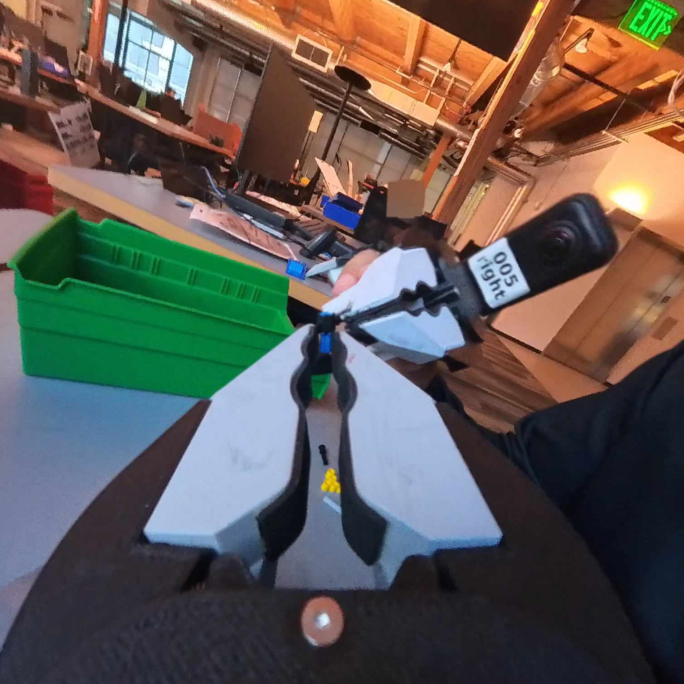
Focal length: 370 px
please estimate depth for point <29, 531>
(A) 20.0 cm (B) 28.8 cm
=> (A)
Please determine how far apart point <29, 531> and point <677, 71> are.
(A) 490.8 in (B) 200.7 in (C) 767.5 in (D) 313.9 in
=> (B)
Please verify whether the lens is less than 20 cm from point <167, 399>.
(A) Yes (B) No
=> (B)
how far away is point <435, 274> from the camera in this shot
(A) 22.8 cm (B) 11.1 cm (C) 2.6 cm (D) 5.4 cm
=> (A)
